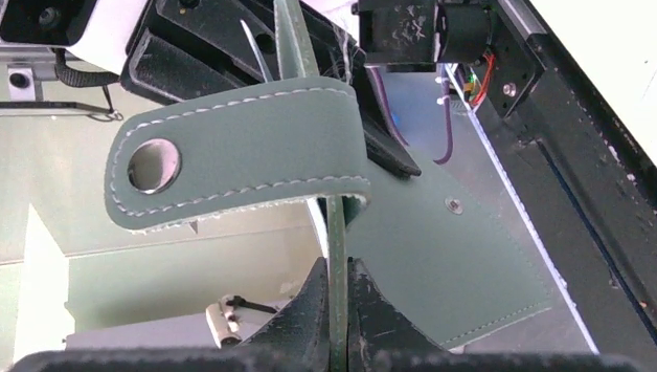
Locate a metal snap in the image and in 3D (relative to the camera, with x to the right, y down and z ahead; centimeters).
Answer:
[154,165], at (-3.3, -0.4, 8.6)

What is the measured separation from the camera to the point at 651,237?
333 mm

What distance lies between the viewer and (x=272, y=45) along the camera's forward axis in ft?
0.613

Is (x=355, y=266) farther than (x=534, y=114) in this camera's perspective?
No

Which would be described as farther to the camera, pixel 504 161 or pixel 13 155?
pixel 13 155

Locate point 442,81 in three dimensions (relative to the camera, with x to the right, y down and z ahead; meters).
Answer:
(0.151, -0.138, 0.600)

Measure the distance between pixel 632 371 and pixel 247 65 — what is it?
179mm

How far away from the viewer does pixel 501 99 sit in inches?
19.01

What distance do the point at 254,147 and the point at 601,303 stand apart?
402 mm

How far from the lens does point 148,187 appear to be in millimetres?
85

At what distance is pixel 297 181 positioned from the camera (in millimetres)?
81

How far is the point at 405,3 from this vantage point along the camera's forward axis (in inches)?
17.13

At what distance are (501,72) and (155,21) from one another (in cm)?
39.0

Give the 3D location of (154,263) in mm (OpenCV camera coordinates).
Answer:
(-660, 296, 1716)

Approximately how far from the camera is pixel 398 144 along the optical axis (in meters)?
0.200

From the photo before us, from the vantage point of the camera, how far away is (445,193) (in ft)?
0.630

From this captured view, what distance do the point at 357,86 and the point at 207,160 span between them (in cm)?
15.6

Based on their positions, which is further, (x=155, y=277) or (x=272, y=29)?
(x=155, y=277)
